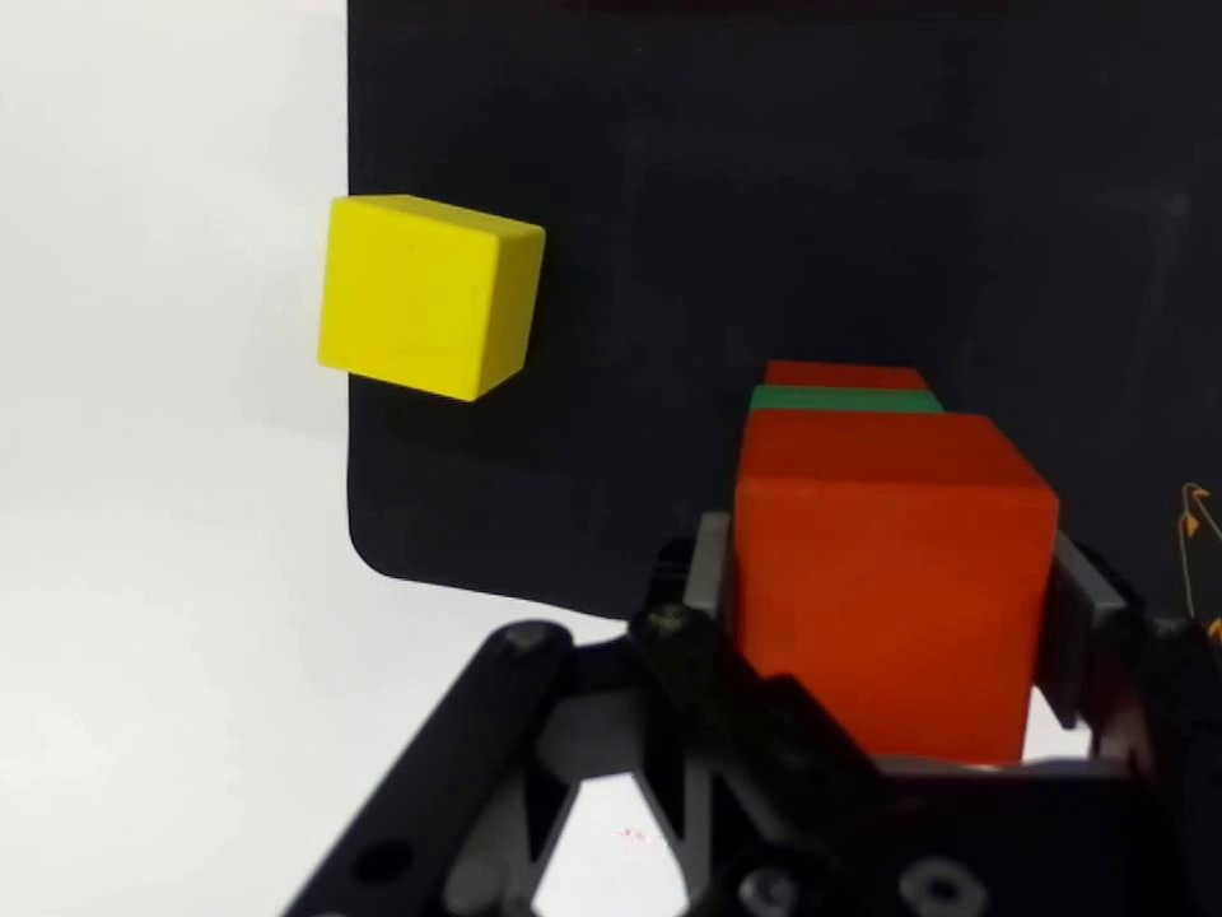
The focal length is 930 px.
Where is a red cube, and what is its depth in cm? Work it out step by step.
Location: (891, 611)
Opposite edges: (733, 538), (1049, 586)
Size in pixels = sqrt((1049 - 733)^2 + (586 - 538)^2) = 320 px
Physical size: about 5.2 cm
Distance from the camera = focal length * physical size / size in pixels = 930 * 5.2 / 320 = 15.1 cm
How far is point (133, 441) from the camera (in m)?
0.345
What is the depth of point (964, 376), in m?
0.307
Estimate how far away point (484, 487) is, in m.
0.335
